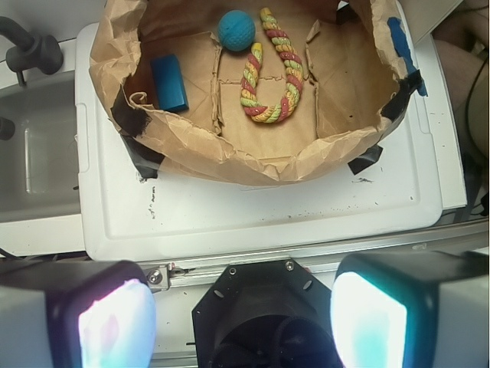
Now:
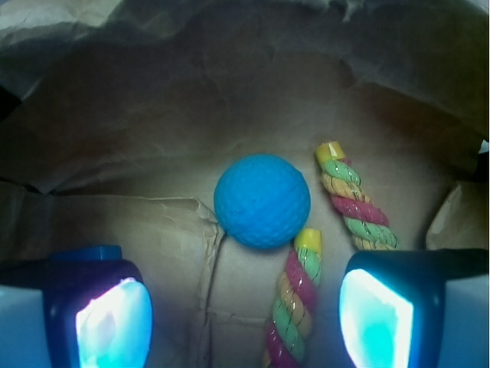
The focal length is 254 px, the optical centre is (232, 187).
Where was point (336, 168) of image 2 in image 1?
[266, 18]
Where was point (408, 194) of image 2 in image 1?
[302, 31]
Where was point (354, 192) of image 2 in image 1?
[273, 25]
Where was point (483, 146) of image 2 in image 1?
[339, 5]
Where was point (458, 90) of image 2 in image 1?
out of view
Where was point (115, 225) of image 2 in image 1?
[174, 52]
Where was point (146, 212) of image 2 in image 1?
[187, 45]
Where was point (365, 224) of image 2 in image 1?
[278, 38]
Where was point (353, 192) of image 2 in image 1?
[273, 25]
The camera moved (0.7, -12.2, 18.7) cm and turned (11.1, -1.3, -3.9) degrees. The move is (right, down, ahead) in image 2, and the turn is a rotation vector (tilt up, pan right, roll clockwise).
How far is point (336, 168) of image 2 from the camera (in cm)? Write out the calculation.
Match in image 1: (266, 18)
Lens distortion: too large to triangulate
Depth ~ 11.8 cm
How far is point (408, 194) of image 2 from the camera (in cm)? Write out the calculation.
Match in image 1: (302, 31)
Lens distortion: too large to triangulate
Depth ~ 12.8 cm
